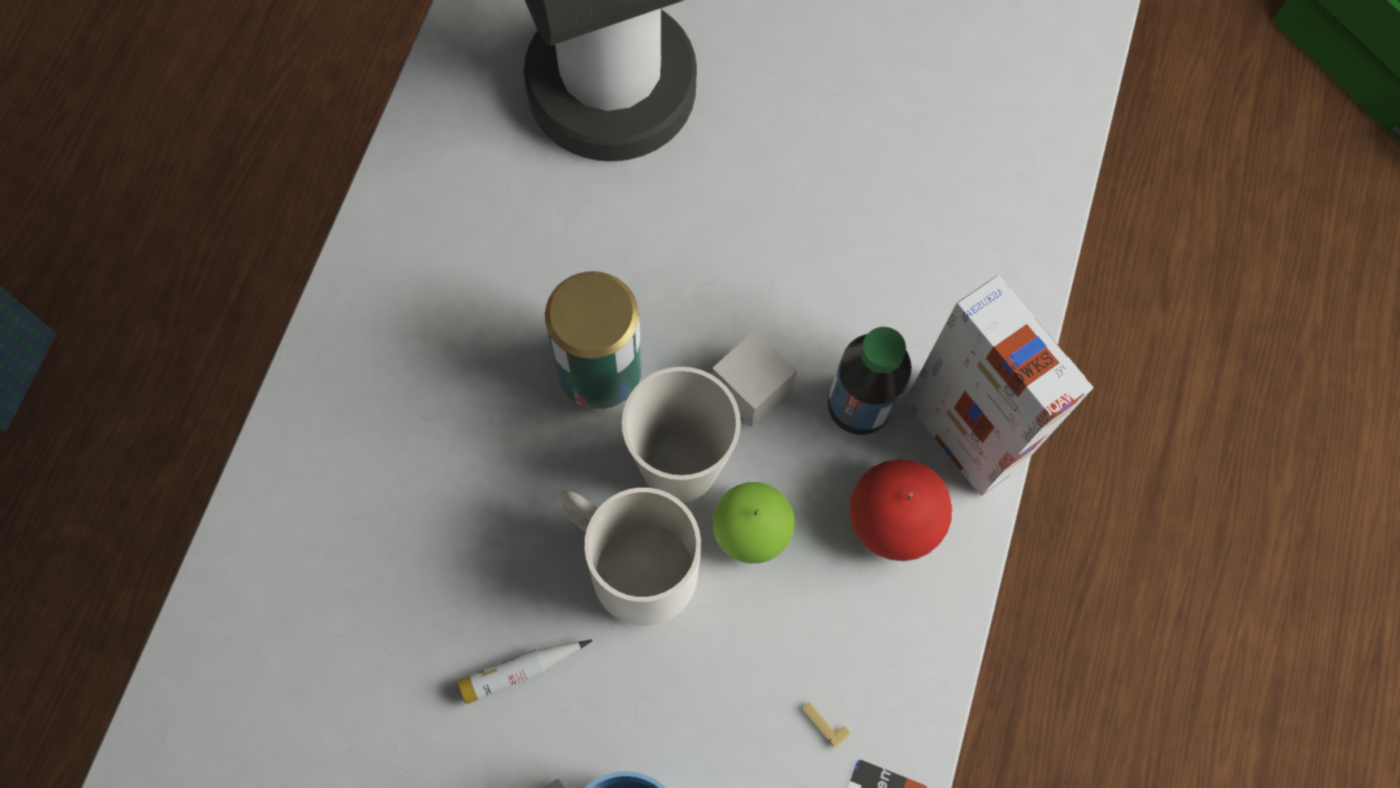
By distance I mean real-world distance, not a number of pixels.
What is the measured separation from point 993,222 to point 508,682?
0.534m

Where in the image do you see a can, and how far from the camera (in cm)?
(595, 338), 92.9 cm

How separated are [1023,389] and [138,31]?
1.882m

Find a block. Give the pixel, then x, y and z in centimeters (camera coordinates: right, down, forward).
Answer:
(755, 376), at (4.2, -1.3, 100.5)

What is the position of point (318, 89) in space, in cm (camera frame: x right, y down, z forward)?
(-62.6, -50.0, 219.5)

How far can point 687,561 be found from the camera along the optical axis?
0.999 m

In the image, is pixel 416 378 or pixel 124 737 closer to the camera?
pixel 124 737

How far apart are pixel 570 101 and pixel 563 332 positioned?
0.826 feet

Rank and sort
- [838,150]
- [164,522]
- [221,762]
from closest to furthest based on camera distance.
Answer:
[221,762], [838,150], [164,522]

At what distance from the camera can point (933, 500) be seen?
956mm

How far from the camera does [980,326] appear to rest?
85.7 centimetres

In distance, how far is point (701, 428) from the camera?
1011mm

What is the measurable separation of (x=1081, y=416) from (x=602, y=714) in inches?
50.18

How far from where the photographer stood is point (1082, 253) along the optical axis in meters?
2.132

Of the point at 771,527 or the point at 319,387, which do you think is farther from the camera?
the point at 319,387

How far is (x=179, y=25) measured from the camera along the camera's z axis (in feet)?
7.311

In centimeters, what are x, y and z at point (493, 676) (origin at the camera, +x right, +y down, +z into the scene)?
(-14.7, 20.2, 95.4)

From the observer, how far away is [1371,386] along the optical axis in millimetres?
2070

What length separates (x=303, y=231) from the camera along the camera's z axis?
2.112 metres
